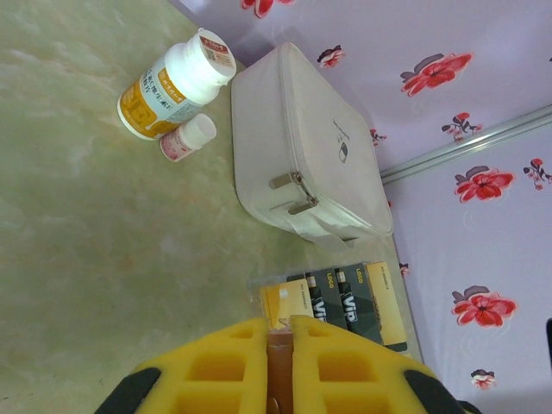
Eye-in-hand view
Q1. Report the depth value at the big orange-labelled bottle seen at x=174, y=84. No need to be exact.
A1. about 0.26m

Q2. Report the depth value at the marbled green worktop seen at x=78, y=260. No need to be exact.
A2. about 0.23m

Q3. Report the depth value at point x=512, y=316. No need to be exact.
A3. about 0.68m

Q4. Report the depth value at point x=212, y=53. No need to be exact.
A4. about 0.25m

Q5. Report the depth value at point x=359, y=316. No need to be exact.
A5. about 0.36m

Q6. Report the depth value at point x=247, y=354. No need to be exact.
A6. about 0.07m

